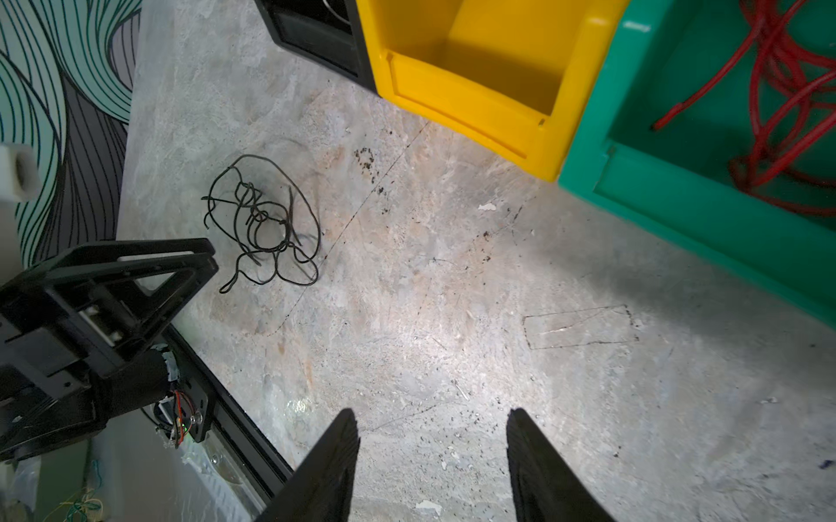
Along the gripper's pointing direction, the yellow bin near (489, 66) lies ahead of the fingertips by 14.6 cm.
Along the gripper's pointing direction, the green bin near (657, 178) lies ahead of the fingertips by 4.7 cm.
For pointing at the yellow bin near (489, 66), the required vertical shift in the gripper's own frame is up.
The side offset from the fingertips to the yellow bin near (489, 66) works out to 3.8 cm to the right.
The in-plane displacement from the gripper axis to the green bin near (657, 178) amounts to 8.5 cm to the right and 6.3 cm up.
